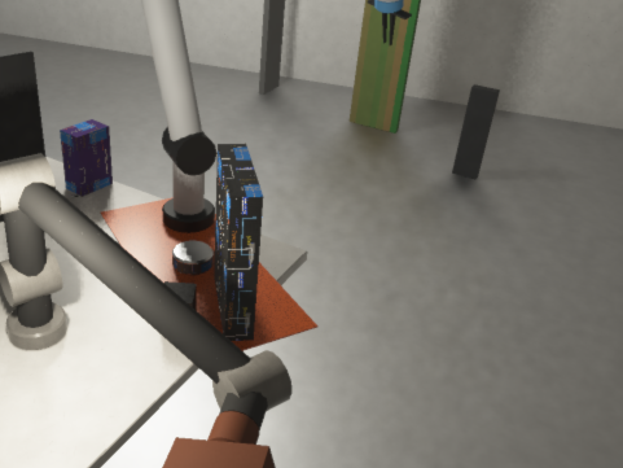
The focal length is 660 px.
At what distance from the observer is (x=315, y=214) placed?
9.282 feet

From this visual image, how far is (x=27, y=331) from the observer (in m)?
1.086

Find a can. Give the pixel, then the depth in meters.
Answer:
[192, 257], 1.320 meters

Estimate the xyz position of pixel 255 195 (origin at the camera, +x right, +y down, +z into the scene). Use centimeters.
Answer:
(-8.8, -6.1, 102.8)

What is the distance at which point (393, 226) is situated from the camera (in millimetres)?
2809

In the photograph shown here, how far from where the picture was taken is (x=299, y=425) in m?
1.829

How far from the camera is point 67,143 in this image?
1503 mm

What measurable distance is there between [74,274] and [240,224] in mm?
451

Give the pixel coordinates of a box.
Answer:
(86,157)

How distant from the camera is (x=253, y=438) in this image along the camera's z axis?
2.772 feet

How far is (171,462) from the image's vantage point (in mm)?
802

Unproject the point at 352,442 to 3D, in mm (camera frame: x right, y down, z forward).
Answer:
(108, 559, 1803)

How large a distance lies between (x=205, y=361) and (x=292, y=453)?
93.3 cm

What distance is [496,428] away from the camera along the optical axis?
6.270 feet
